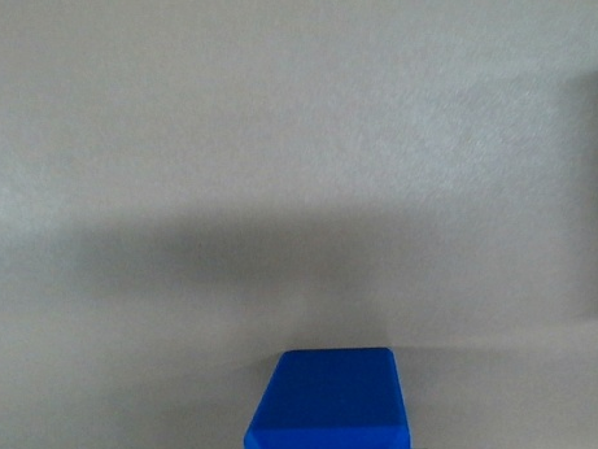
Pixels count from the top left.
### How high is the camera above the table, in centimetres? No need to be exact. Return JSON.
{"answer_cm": 20}

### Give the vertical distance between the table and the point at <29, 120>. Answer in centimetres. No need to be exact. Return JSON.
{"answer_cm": 0}

